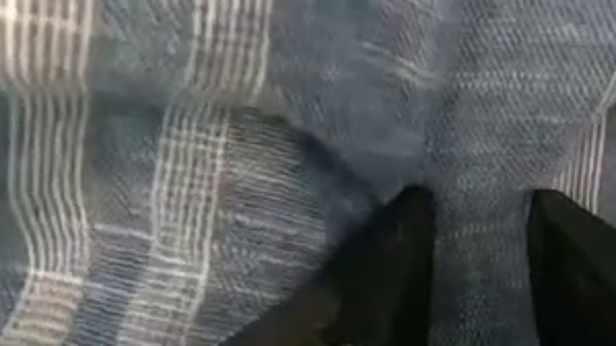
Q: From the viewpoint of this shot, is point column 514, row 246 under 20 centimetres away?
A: yep
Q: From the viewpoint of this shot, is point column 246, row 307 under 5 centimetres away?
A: nope
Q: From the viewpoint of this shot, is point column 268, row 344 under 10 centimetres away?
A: yep
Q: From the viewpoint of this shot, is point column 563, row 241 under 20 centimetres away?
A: yep
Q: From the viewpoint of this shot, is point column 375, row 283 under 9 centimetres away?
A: yep
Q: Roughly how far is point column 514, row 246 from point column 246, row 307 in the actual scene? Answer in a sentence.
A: A straight line from point column 514, row 246 to point column 246, row 307 would be 4.1 centimetres long.
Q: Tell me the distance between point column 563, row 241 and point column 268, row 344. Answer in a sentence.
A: The straight-line distance between point column 563, row 241 and point column 268, row 344 is 4.2 centimetres.
